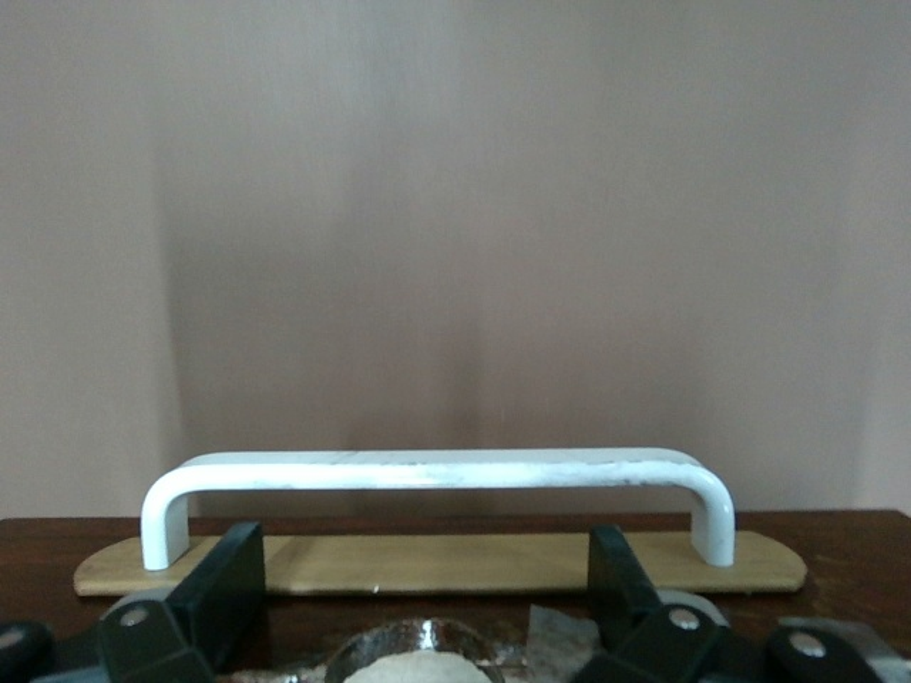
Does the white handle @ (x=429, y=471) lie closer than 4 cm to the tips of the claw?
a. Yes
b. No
a. Yes
